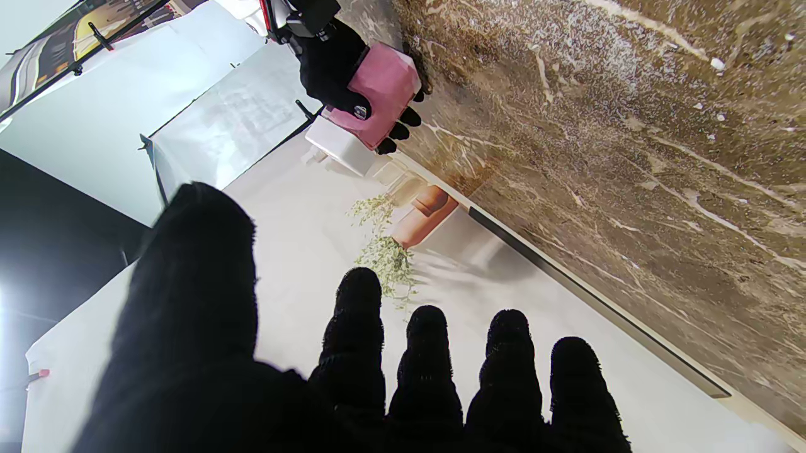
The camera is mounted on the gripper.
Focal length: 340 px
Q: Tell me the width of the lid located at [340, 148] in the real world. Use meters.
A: Best guess: 0.034 m.
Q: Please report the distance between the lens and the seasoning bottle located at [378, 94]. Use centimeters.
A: Roughly 37.3 cm from the viewpoint.
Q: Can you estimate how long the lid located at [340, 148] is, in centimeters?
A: I'd say 7.9 cm.
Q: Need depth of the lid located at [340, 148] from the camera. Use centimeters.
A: Depth: 37.6 cm.
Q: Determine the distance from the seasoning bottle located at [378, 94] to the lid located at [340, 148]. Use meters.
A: It's about 0.072 m.
